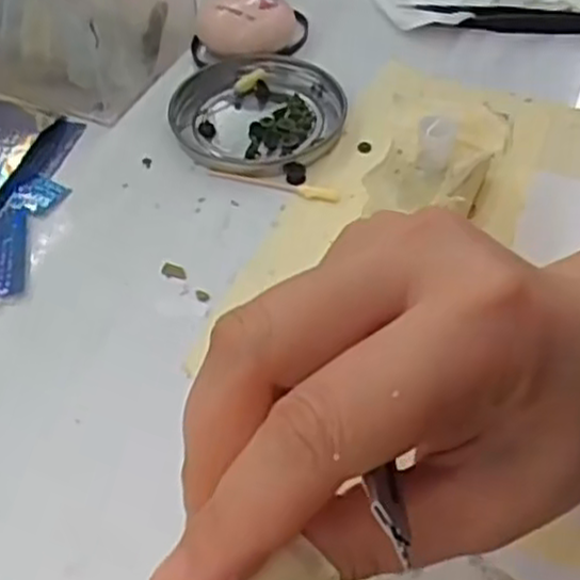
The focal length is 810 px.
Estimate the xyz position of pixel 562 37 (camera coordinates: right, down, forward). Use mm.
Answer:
(142, -131, 420)

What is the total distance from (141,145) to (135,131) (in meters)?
0.01

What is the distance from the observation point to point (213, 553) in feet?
0.48

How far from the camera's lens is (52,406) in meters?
0.28

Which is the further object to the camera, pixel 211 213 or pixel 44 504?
pixel 211 213

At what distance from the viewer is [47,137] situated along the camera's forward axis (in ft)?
1.19

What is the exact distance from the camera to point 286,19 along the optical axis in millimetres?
407

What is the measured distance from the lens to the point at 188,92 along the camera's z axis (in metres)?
0.39

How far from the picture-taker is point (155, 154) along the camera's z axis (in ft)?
1.17

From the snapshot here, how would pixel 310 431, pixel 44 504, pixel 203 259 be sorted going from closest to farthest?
pixel 310 431, pixel 44 504, pixel 203 259

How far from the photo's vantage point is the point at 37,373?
0.29m

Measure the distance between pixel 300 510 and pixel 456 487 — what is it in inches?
1.61

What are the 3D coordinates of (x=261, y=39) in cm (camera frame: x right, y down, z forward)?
(-1.4, -12.2, 39.3)

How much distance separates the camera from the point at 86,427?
0.887 feet

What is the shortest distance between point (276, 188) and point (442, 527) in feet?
0.66

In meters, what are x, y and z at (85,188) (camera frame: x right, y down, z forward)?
(-0.088, -0.044, 0.347)

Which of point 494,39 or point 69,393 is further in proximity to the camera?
point 494,39

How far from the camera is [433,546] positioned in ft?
0.55

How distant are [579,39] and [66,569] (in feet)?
1.16

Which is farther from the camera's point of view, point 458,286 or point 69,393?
point 69,393

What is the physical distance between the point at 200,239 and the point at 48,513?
12.4 centimetres

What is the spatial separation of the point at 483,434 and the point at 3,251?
223 millimetres

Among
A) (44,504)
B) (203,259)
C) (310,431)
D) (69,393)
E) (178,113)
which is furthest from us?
(178,113)
